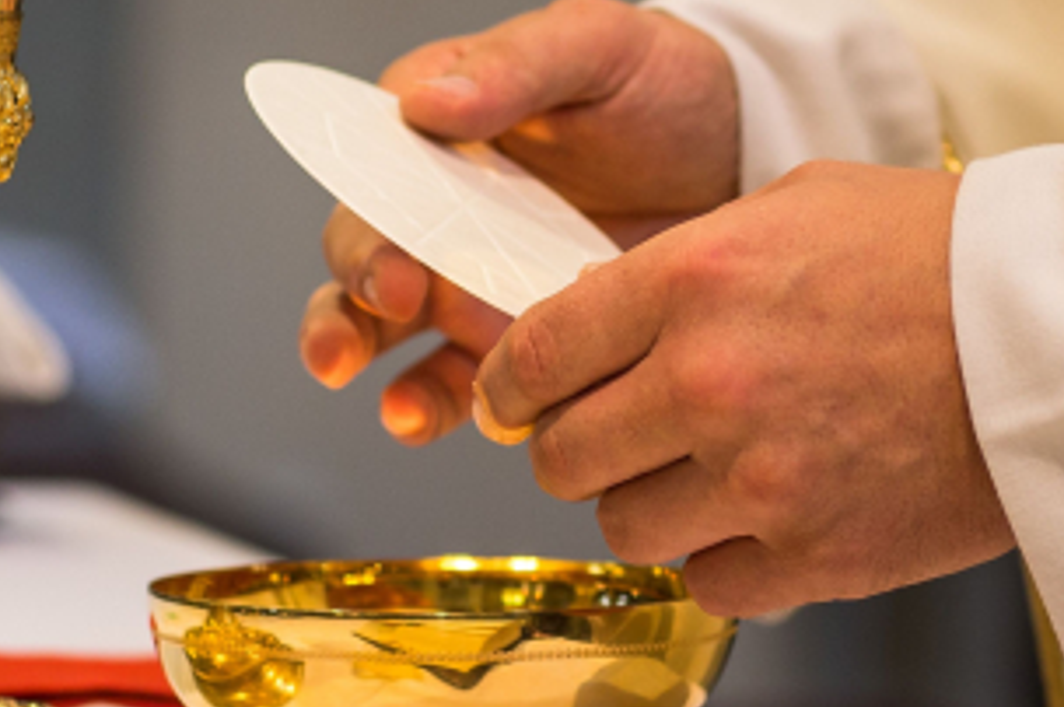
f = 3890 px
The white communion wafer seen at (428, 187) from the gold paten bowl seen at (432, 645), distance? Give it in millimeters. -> 149 millimeters.
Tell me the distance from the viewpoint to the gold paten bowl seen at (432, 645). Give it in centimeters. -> 84.7 centimeters.
